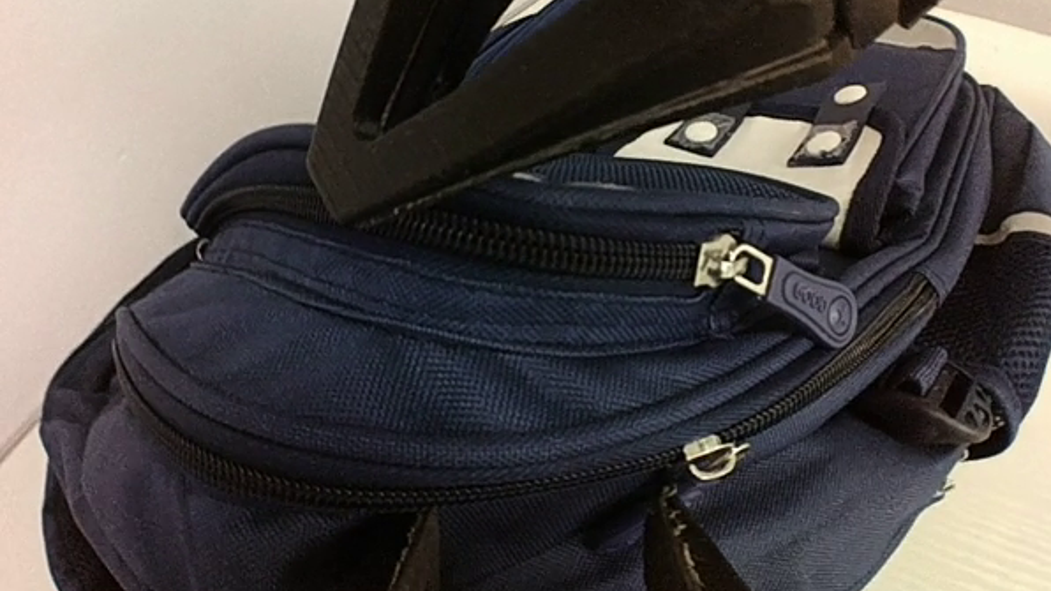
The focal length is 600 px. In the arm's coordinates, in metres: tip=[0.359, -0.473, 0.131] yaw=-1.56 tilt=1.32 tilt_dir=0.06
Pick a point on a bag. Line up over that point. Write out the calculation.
Bag: at (637, 394)
Spot straight below the gripper: (567, 544)
Error right in the picture ~ 0.017 m
Error up in the picture ~ 0.021 m
Picture right, in the arm's axes = (cos(yaw), sin(yaw)) = (cos(-1.56), sin(-1.56)) = (0.011, -1.000)
Picture up, in the arm's axes = (-sin(yaw), cos(yaw)) = (1.000, 0.011)
Move = error right * picture right + error up * picture up = 0.017 * (0.011, -1.000) + 0.021 * (1.000, 0.011) = (0.021, -0.017) m
Target = tip + move = (0.359, -0.473) + (0.021, -0.017) = (0.380, -0.490) m
Length of the move = sqrt(0.021**2 + (-0.017)**2) = 0.027 m
Lined up before the move (within 0.02 m)? 0.027 >= 0.02, so no
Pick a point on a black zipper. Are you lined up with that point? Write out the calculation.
Black zipper: at (249, 482)
Spot straight below the gripper: (567, 544)
Error right in the picture ~ -0.049 m
Error up in the picture ~ 0.000 m
Picture right, in the arm's axes = (cos(yaw), sin(yaw)) = (cos(-1.56), sin(-1.56)) = (0.011, -1.000)
Picture up, in the arm's axes = (-sin(yaw), cos(yaw)) = (1.000, 0.011)
Move = error right * picture right + error up * picture up = -0.049 * (0.011, -1.000) + 0.000 * (1.000, 0.011) = (-0.001, 0.049) m
Target = tip + move = (0.359, -0.473) + (-0.001, 0.049) = (0.358, -0.424) m
Length of the move = sqrt((-0.001)**2 + 0.049**2) = 0.049 m
Lined up (within 0.02 m)? 0.049 >= 0.02, so no
